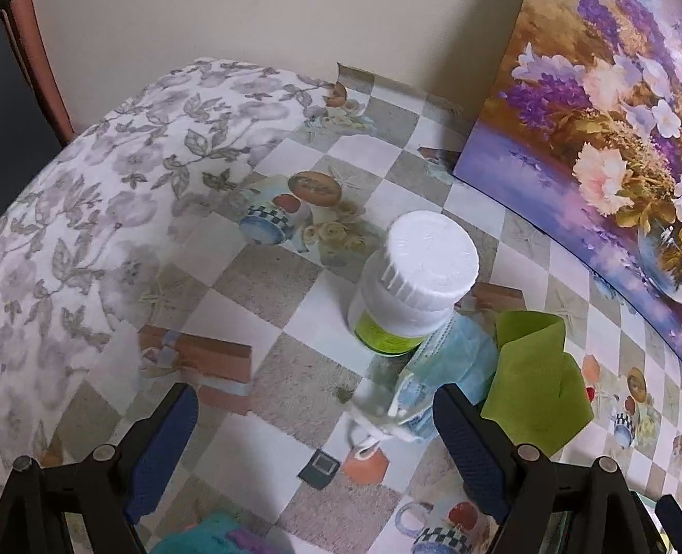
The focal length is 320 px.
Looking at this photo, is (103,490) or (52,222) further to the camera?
(52,222)

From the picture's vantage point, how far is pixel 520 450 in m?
0.069

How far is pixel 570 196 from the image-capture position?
0.269m

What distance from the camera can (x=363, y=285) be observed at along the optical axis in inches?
7.02

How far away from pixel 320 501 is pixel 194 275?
0.192 metres

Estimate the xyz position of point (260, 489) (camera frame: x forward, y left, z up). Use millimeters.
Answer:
(169, 50, -138)

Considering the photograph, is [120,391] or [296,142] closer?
[120,391]

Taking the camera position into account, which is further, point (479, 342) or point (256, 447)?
point (479, 342)

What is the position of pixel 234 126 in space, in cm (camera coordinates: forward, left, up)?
(33.1, 12.1, 18.0)

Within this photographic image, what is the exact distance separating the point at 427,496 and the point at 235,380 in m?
0.159

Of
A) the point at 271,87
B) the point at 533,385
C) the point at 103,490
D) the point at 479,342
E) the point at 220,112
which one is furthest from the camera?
the point at 271,87

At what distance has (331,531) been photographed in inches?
6.29

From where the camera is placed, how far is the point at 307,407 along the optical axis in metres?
0.200

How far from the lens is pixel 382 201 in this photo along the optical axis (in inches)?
11.55

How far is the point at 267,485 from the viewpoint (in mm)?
171

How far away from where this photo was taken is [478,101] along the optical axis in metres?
0.343

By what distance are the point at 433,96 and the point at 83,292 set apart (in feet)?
1.351

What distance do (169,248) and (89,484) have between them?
229 mm

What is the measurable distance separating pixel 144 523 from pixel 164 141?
382 millimetres

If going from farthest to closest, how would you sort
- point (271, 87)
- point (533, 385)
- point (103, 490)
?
point (271, 87) > point (533, 385) > point (103, 490)

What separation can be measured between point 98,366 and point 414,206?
311mm

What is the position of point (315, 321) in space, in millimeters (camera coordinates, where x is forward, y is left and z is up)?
(230, 18, -32)

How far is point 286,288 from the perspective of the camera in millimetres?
240
